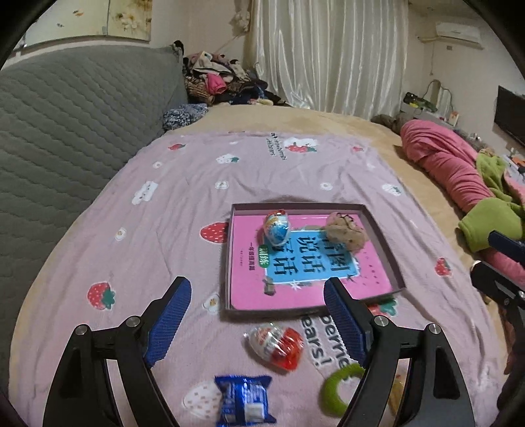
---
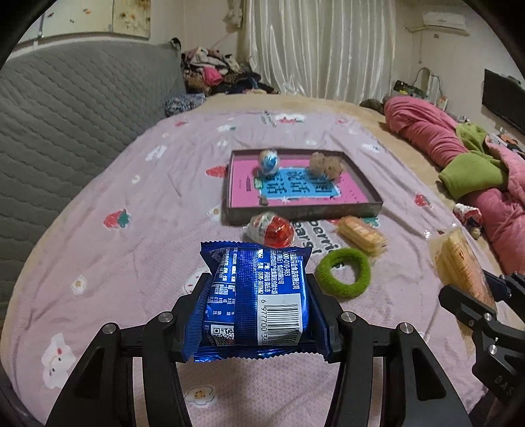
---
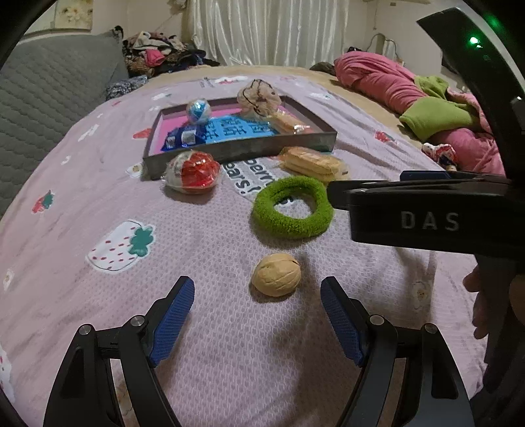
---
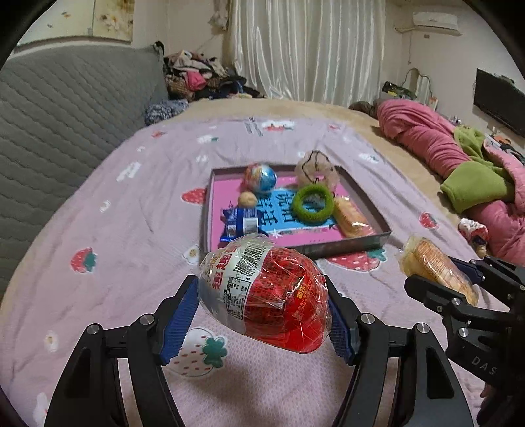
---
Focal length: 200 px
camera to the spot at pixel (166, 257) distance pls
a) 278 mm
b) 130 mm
a)
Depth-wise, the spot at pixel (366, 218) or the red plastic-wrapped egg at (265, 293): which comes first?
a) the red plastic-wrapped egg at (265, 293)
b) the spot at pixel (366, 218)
a)
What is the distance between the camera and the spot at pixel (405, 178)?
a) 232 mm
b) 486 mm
b)
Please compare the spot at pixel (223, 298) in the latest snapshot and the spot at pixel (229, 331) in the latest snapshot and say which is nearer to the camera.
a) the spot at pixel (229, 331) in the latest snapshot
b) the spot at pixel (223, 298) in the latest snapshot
b)
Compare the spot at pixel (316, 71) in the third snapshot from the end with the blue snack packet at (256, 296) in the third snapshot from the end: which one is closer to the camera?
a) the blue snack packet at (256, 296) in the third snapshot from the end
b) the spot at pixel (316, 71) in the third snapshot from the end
a)
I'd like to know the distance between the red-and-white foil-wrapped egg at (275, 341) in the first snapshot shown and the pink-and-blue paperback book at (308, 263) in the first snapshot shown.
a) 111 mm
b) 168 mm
b)
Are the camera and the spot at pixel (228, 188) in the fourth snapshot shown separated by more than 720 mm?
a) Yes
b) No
b)
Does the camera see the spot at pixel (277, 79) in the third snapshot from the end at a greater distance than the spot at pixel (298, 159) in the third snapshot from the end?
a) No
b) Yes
b)
